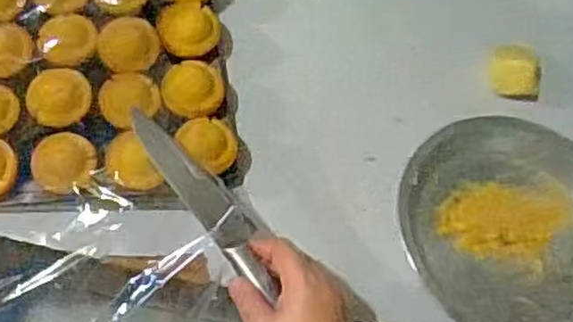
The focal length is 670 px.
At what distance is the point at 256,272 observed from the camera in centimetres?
57.3

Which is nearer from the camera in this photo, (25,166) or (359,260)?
(25,166)

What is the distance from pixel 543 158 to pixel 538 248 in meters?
0.090

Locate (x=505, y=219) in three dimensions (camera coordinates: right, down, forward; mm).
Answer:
(211, 55, 724)

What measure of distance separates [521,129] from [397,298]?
216mm

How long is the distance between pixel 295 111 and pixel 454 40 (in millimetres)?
230

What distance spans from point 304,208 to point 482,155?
18.7 cm

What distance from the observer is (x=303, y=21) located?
30.32 inches

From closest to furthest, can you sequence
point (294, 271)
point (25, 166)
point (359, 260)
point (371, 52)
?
point (294, 271)
point (25, 166)
point (359, 260)
point (371, 52)

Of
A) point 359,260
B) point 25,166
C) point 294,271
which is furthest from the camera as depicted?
point 359,260

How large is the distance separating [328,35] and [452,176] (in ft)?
0.676

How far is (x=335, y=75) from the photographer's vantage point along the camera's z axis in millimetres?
772

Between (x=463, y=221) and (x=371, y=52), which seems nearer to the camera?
(x=463, y=221)

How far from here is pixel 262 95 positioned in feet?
2.433

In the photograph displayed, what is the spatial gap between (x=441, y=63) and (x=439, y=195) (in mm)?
182

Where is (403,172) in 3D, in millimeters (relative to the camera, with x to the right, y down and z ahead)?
(113, 9, 703)

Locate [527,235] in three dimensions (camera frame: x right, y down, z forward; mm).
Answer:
(230, 70, 725)

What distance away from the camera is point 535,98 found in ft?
2.534

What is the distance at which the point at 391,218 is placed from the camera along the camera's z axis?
692mm

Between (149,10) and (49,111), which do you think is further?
(149,10)

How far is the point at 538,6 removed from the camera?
2.778 feet

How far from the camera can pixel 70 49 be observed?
2.190 ft

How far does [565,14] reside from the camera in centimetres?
84.2
